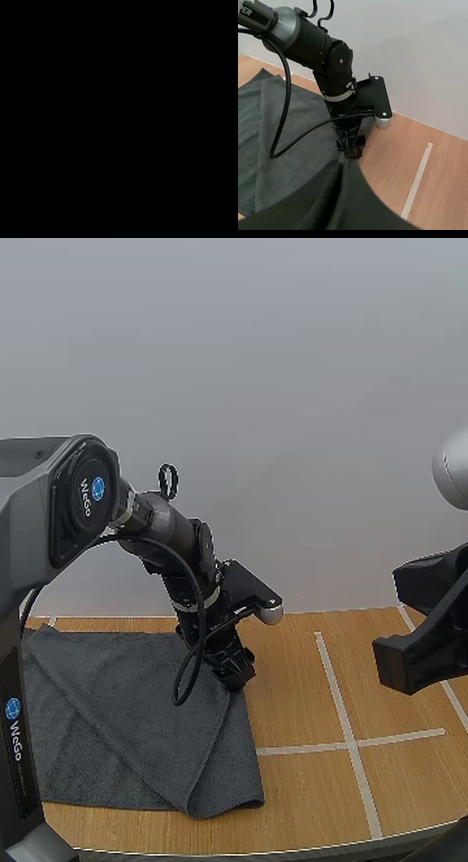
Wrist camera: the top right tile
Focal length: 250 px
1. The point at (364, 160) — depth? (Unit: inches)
20.6
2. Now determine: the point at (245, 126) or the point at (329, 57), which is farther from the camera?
point at (245, 126)
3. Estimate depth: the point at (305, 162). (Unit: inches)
19.9
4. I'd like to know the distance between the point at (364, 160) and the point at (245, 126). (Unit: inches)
10.8
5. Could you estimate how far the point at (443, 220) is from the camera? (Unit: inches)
17.1
